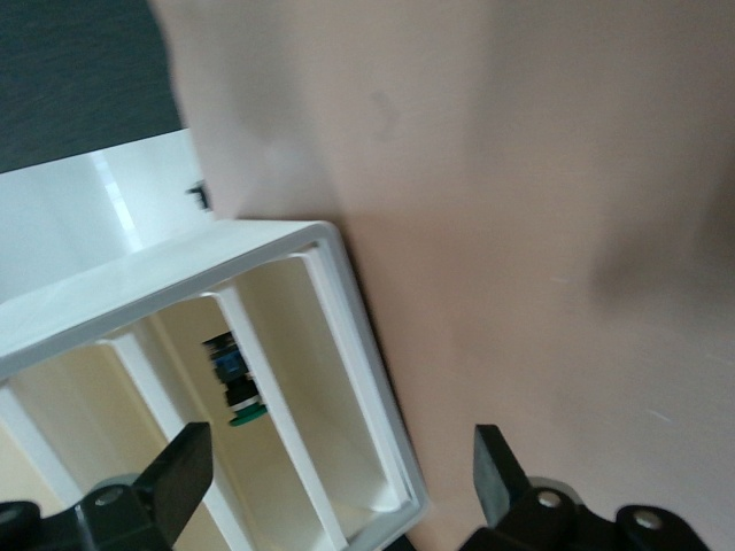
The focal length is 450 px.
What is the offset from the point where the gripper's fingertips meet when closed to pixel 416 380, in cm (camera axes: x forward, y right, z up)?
(16.3, 4.4, -1.1)

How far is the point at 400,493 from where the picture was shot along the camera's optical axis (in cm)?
40.2

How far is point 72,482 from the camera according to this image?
0.879 ft

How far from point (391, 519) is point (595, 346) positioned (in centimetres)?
30.9

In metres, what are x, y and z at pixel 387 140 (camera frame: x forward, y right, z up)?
(0.239, 0.009, 0.075)

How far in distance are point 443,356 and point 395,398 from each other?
0.379ft

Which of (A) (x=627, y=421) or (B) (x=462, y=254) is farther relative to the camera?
(B) (x=462, y=254)

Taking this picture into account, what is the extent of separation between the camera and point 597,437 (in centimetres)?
19.1

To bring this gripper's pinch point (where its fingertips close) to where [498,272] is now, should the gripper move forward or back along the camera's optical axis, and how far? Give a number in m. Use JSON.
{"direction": "forward", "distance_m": 0.041}

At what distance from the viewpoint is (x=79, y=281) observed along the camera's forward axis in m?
0.455

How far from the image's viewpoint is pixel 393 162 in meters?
0.242

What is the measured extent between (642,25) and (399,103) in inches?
4.62

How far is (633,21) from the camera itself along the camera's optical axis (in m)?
0.119

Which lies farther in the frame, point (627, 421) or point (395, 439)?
point (395, 439)

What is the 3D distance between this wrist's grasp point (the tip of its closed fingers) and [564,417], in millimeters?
108

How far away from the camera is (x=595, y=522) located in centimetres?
10.4

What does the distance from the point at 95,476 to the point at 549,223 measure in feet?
1.089

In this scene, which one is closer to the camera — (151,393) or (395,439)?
(151,393)

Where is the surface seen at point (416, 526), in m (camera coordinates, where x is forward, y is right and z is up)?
(0.475, 0.049, -0.264)

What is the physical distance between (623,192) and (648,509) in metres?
0.091

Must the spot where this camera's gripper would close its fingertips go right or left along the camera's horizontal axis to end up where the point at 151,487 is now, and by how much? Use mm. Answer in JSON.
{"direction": "left", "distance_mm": 46}

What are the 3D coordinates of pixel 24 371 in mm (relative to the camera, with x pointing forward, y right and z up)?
(268, -210, -55)

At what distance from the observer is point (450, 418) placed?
0.304 meters

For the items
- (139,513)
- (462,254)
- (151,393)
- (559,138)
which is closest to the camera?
(139,513)

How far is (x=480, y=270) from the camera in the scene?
0.216 m

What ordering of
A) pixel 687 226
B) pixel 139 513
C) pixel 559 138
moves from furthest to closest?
pixel 559 138
pixel 687 226
pixel 139 513

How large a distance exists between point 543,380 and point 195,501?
154mm
